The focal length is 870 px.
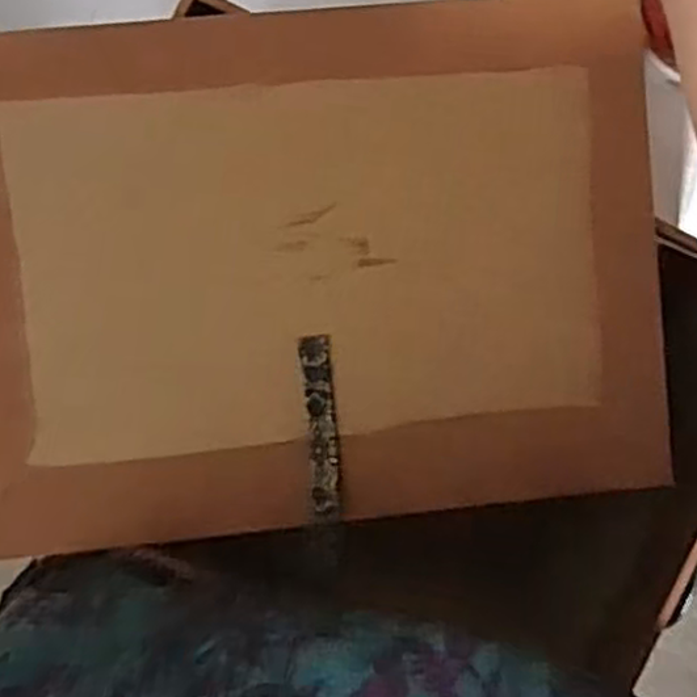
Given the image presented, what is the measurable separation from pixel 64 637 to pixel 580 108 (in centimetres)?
30.8

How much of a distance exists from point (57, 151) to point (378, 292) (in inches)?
6.40

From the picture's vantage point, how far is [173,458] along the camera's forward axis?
444mm

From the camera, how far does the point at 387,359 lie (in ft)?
1.414

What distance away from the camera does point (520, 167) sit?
1.334 ft

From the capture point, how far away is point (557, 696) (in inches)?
10.49

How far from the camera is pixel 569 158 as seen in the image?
1.317ft

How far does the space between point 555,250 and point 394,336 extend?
0.088 m

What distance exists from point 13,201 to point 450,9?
0.724ft

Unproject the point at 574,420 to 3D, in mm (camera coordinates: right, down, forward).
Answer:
(110, 32, 434)

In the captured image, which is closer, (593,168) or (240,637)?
(240,637)

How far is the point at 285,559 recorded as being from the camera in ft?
1.515

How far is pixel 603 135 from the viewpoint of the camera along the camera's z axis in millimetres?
395

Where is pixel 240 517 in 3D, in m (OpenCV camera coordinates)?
(-0.049, 0.074, 0.445)

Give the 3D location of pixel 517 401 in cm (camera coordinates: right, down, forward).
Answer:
(8.3, 2.3, 43.5)

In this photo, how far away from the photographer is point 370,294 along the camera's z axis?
421 mm

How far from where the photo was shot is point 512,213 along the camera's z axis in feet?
1.356

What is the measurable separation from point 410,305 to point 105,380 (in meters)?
0.147

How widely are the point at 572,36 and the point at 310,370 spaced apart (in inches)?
7.90
